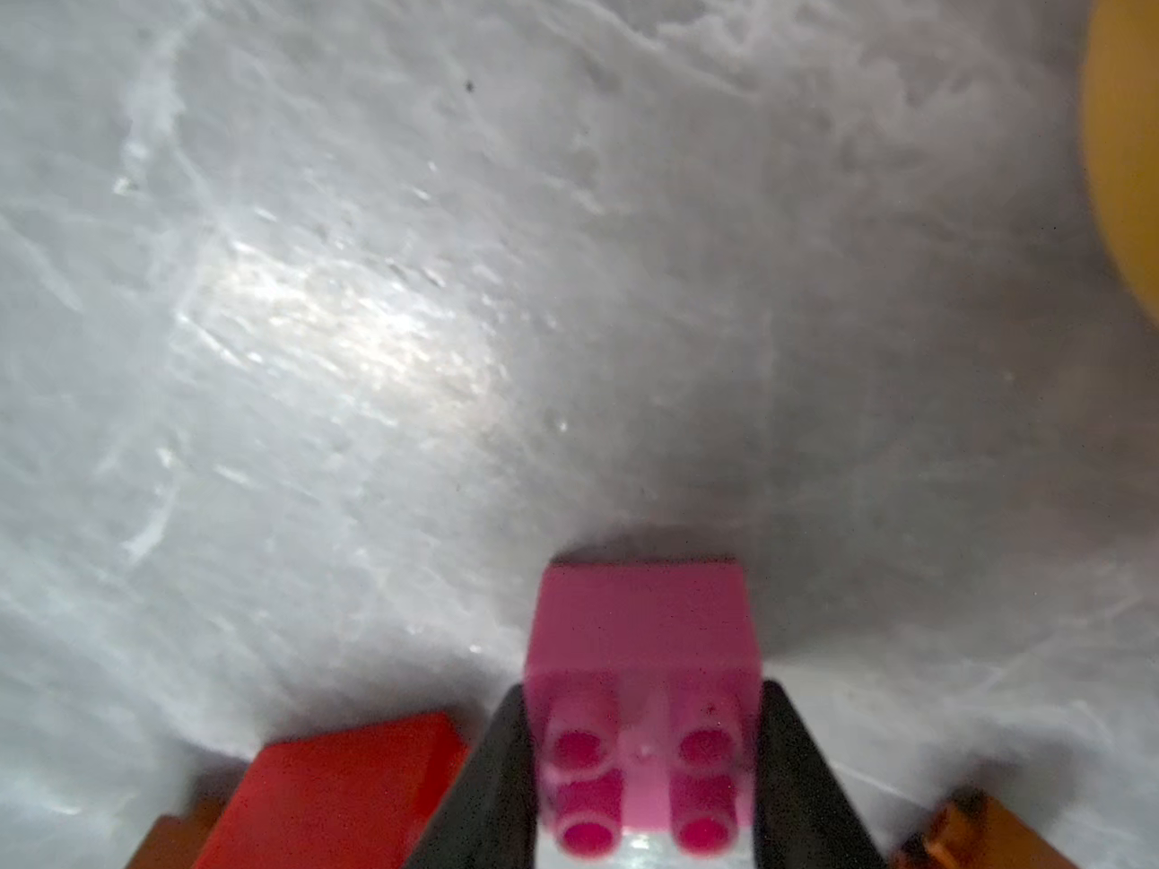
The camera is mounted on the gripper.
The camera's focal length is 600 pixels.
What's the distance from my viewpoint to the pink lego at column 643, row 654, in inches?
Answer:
Roughly 3.2 inches from the viewpoint.
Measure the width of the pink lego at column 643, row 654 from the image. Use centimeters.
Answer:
Best guess: 3.1 centimeters.
